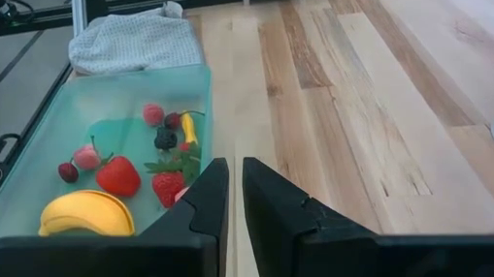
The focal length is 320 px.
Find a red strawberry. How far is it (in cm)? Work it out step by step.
Position in the image: (118, 179)
Opposite edges: (105, 164), (134, 193)
Apparent size = √((134 - 105)² + (193 - 164)²) = 41 px
True size ≈ 4.2 cm
Distance = focal length · true size / apparent size = 320 · 4.2 / 41 = 32.8 cm
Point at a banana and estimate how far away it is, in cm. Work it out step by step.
Position in the image: (88, 209)
Opposite edges: (43, 213), (129, 213)
Apparent size = 129 - 43 = 86 px
True size ≈ 8.2 cm
Distance = focal length · true size / apparent size = 320 · 8.2 / 86 = 30.5 cm
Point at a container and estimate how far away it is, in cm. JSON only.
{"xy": [97, 105], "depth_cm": 41.7}
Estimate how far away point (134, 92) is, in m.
0.41
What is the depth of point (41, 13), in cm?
72.4
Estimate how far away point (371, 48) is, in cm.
45.0
